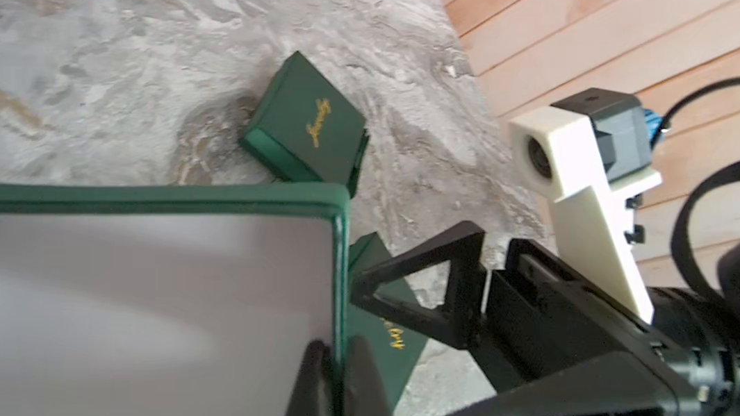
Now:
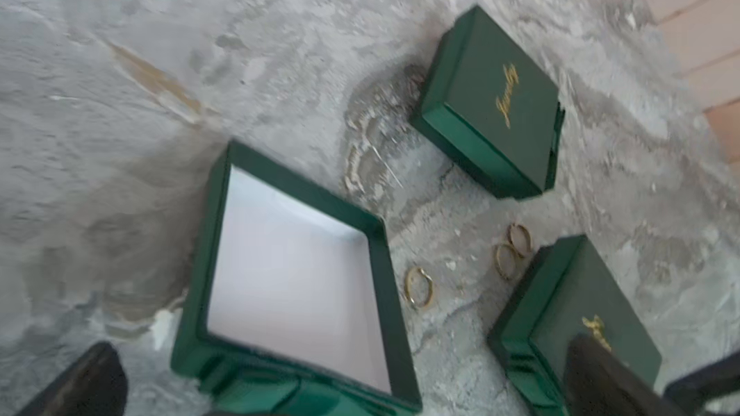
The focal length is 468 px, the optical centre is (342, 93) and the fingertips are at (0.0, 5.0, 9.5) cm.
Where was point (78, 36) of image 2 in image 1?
out of view
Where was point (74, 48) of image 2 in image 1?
out of view
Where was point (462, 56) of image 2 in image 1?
[279, 90]
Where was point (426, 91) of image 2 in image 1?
[252, 118]
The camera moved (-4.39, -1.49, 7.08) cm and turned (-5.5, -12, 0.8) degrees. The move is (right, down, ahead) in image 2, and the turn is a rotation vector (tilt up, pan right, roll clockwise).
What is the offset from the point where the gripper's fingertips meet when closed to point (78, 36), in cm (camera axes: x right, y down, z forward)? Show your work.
Same point in image 1: out of view, so can't triangulate
Depth by eye ≈ 19.5 cm
Right of the camera = (x - centre x) · depth / focal length = (78 - 342) · 19.5 / 468 = -11.0 cm
Down from the camera = (y - centre y) · depth / focal length = (36 - 93) · 19.5 / 468 = -2.4 cm
Offset = (right, down, depth) - fingertips = (-11.0, -2.4, 19.5) - (0.0, 5.0, 9.5) = (-11.0, -7.4, 10.0) cm
Between the fingers? no
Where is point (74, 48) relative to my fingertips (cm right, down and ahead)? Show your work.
Same point in image 1: out of view, so can't triangulate
Depth by eye ≈ 19.3 cm
Right of the camera = (x - centre x) · depth / focal length = (74 - 342) · 19.3 / 468 = -11.1 cm
Down from the camera = (y - centre y) · depth / focal length = (48 - 93) · 19.3 / 468 = -1.9 cm
Offset = (right, down, depth) - fingertips = (-11.1, -1.9, 19.3) - (0.0, 5.0, 9.5) = (-11.1, -6.9, 9.8) cm
Between the fingers? no
